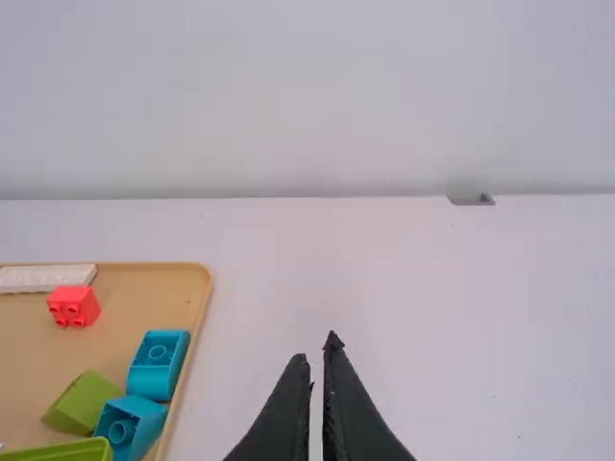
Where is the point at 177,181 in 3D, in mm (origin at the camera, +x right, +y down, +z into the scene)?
(-215, -81, 581)

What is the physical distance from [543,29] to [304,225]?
402 mm

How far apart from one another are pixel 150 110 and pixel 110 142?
0.082 metres

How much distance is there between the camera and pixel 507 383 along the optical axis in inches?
11.93

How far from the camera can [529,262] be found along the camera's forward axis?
0.435m

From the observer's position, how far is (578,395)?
0.965ft

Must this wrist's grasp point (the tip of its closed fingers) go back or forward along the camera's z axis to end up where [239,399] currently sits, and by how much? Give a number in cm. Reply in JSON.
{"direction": "forward", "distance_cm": 19.7}

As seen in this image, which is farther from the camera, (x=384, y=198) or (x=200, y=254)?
(x=384, y=198)

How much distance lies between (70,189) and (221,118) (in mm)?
271

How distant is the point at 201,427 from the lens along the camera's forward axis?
0.893ft

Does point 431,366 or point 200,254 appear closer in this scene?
point 431,366

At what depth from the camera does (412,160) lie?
0.574 m

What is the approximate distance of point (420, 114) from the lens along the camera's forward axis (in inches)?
21.14

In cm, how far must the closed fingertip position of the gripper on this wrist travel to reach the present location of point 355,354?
24.5

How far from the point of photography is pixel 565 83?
0.518m

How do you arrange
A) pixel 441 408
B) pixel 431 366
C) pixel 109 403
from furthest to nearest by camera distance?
pixel 431 366, pixel 441 408, pixel 109 403

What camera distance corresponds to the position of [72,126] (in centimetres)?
53.1

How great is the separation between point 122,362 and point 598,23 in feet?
2.204

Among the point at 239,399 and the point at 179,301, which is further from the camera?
the point at 179,301

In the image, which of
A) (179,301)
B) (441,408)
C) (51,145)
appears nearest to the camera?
(441,408)

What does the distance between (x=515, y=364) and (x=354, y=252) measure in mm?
205

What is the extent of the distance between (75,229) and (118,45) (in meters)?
0.245

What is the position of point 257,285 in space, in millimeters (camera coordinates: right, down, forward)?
(-63, 55, 401)

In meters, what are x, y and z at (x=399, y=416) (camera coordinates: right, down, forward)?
(0.063, 0.137, 0.280)

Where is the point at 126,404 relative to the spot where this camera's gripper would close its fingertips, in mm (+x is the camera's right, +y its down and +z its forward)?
(-130, 82, 159)

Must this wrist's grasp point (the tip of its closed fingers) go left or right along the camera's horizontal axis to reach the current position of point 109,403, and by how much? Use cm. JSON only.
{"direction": "left", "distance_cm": 13.9}

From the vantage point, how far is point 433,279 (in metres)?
0.412
